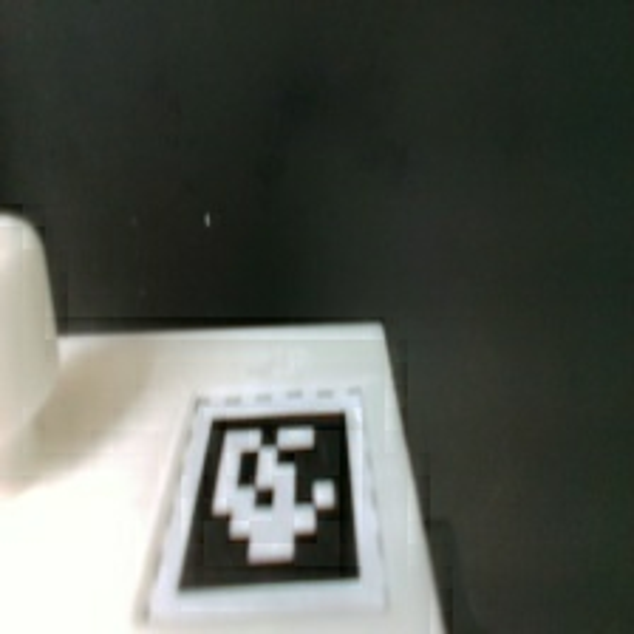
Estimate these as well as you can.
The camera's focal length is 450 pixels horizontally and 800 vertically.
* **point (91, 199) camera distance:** 12 centimetres
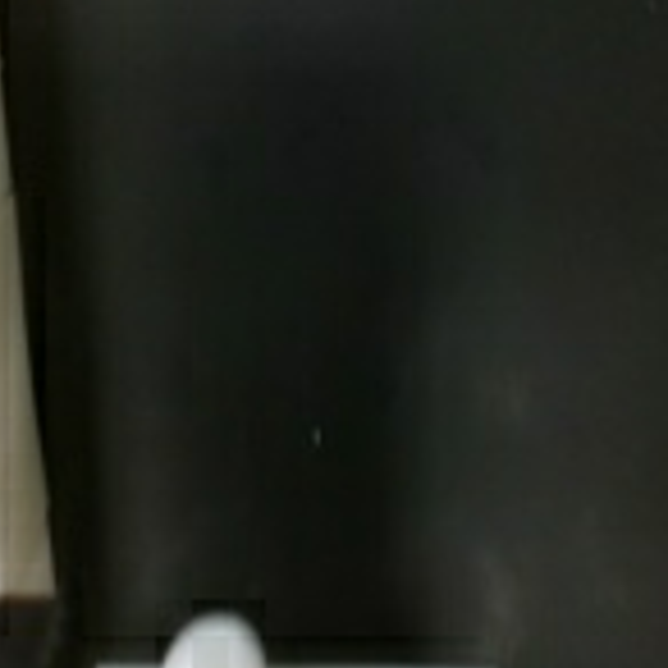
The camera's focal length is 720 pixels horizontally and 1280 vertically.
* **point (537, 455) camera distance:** 20 centimetres
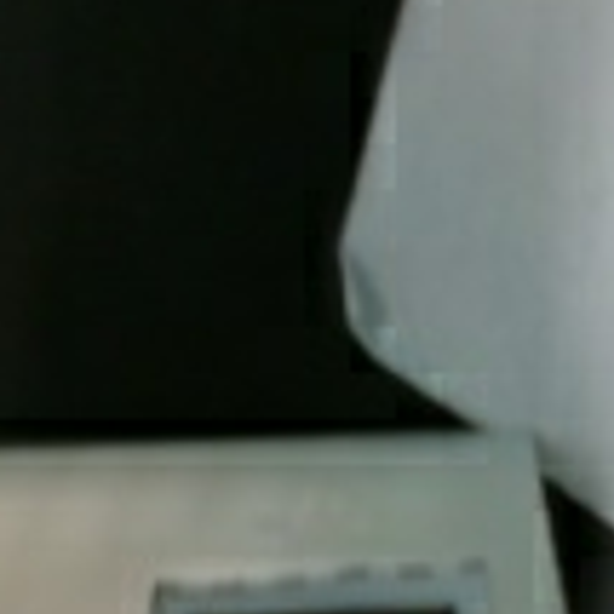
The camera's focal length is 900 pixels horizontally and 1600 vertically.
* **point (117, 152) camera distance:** 8 centimetres
